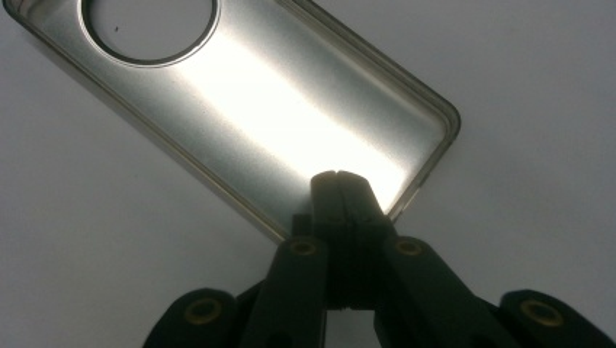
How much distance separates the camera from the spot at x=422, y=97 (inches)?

5.0 inches or so.

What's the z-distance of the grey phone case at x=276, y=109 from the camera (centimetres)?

About 12.8 centimetres from the camera.

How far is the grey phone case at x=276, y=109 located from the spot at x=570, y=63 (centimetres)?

Around 12.0 centimetres, point to point.

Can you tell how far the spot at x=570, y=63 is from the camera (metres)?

0.126 metres, roughly.

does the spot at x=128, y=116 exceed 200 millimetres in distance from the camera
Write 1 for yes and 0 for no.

0

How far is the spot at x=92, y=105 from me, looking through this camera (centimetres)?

12.6 centimetres.

